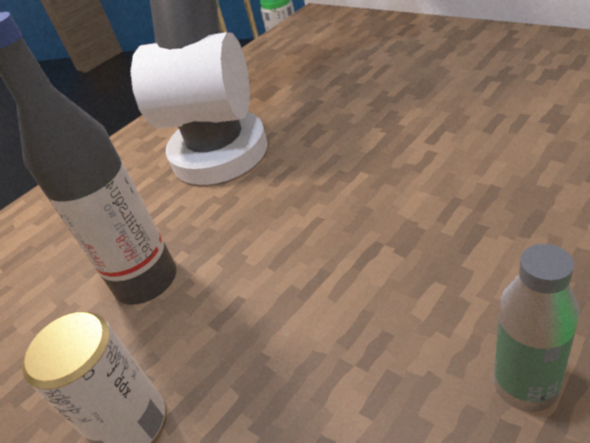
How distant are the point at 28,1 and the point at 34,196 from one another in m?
3.224

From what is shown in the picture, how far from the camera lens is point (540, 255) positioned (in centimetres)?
32.6

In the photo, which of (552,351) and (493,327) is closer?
(552,351)

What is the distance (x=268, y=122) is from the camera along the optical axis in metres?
0.794

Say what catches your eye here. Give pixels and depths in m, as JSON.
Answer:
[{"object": "bottle", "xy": [84, 178], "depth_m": 0.460}]

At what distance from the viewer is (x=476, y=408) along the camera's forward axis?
16.15 inches

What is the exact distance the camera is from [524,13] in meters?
0.849

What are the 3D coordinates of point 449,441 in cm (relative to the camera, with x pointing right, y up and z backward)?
(11.7, -16.7, -39.6)

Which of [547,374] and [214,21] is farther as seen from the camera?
[214,21]

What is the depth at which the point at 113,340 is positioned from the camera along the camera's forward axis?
0.392 metres

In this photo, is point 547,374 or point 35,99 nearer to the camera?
point 547,374

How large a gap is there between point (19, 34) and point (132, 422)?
318 millimetres

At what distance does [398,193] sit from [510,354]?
280 mm

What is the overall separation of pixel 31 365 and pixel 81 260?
0.930ft

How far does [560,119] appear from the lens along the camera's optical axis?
0.654 m

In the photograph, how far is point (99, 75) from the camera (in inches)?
128.27

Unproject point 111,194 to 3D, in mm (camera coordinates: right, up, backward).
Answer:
(-171, 25, -484)

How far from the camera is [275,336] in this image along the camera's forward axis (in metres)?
0.500
